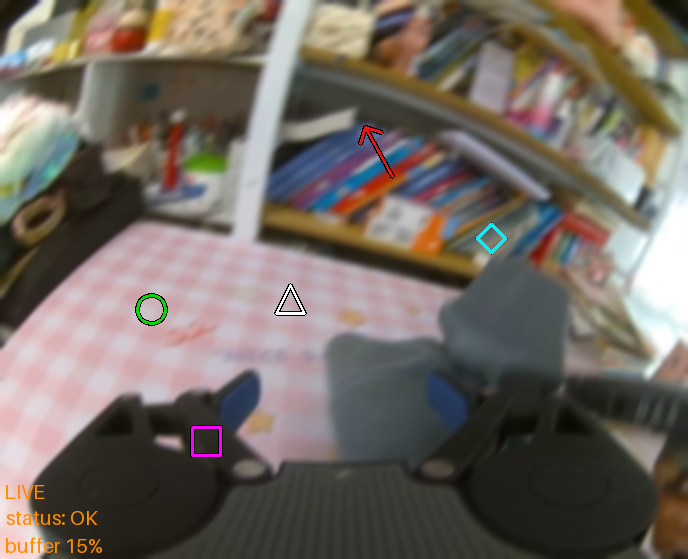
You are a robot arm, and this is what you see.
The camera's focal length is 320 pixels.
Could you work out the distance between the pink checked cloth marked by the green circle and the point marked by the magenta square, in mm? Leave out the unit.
301
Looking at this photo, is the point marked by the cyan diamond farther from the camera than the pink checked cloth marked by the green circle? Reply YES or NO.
YES
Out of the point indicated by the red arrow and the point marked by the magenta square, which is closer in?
point marked by the magenta square
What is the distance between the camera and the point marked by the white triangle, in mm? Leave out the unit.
404
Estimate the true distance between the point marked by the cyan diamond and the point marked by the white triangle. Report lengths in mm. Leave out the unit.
457
